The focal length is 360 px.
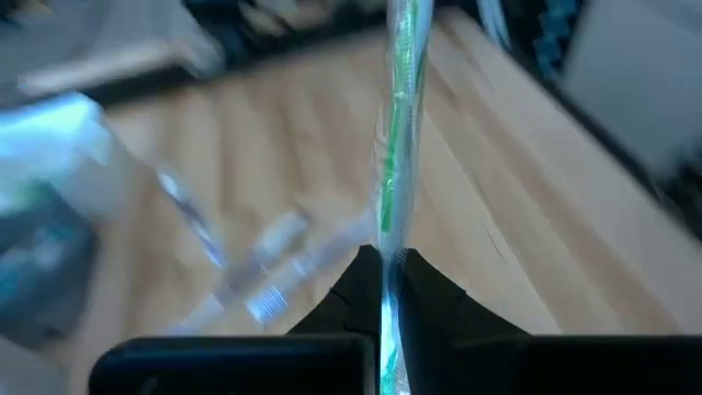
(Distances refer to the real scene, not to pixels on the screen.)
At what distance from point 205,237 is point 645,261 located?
15.78 inches

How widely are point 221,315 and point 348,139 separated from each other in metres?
0.235

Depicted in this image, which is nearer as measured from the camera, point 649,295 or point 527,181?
point 649,295

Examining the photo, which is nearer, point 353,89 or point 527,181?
point 527,181

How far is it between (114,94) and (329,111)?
1.172 ft

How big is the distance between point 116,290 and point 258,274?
0.146 metres

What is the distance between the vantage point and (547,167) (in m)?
0.358

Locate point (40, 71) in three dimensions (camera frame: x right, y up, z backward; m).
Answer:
(-0.572, 0.235, -0.640)

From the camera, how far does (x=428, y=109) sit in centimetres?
43.7

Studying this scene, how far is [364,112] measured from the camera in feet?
1.487

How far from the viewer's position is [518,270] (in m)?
0.298

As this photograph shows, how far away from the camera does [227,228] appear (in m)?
0.372

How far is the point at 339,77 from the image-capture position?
1.663 ft

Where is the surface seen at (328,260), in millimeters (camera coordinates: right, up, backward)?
(-24, -56, -331)

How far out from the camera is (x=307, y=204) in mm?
376

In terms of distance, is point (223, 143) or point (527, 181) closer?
point (527, 181)

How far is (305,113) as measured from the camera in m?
0.469
